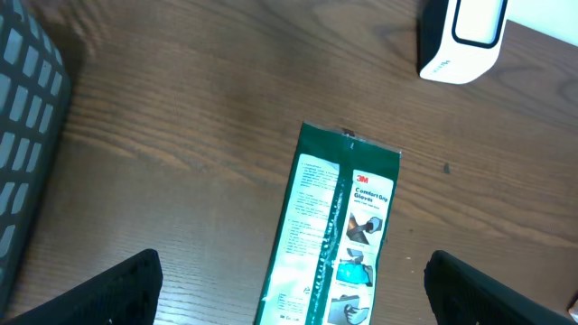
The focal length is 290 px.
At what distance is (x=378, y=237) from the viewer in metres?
0.365

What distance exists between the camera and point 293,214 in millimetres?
350

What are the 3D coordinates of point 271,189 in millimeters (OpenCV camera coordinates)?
(-24, 32, 356)

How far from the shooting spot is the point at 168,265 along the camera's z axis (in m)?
0.319

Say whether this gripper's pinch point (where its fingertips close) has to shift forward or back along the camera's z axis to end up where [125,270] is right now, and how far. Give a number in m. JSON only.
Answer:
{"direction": "back", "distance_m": 0.018}

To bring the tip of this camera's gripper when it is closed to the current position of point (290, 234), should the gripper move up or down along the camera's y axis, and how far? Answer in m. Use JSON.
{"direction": "down", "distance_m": 0.050}

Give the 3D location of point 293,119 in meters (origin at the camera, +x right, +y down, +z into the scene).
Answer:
(0.002, -0.055, 0.375)

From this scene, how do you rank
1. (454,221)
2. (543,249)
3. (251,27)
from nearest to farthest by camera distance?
(251,27), (454,221), (543,249)

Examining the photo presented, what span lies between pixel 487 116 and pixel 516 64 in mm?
115

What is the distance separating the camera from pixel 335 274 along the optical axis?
1.130 ft

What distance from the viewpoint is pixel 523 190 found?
44.3 centimetres

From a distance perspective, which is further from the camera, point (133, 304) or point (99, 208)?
point (99, 208)

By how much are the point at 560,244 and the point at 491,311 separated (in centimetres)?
53.5

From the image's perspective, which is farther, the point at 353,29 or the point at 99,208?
the point at 353,29

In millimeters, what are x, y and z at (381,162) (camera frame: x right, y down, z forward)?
(120, 0, 390)

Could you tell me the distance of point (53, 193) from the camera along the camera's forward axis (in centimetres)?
30.4

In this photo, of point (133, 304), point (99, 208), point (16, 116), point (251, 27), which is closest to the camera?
point (133, 304)

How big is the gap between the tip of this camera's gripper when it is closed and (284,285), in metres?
0.260

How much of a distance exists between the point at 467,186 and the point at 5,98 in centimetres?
51.2

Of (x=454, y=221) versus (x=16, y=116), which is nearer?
(x=16, y=116)

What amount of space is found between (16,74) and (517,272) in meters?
0.614

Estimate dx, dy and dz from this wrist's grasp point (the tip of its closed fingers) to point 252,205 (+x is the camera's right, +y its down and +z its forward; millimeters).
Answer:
(-45, 17, 253)

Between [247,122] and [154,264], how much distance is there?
0.282 m

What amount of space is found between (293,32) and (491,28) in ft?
0.843

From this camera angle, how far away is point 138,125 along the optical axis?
1.090 feet

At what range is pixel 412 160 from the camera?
15.98 inches

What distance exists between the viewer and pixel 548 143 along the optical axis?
0.468 meters
